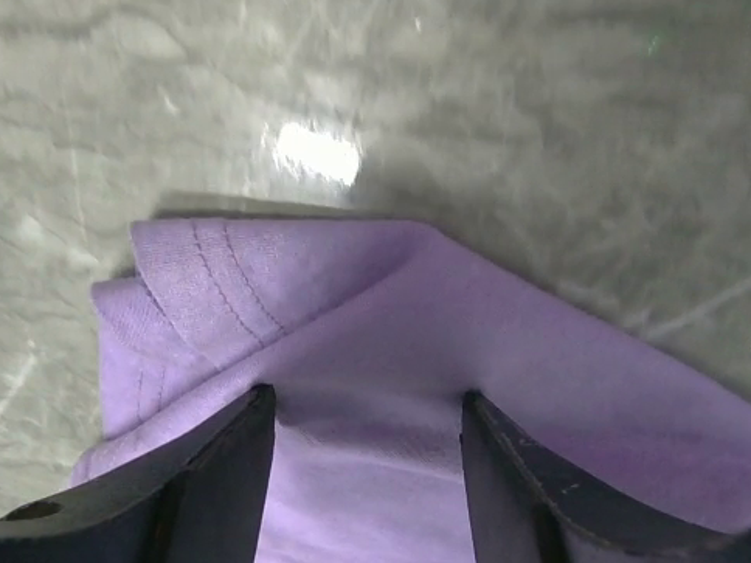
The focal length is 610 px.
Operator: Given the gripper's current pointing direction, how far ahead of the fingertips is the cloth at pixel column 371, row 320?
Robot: 0.4 inches
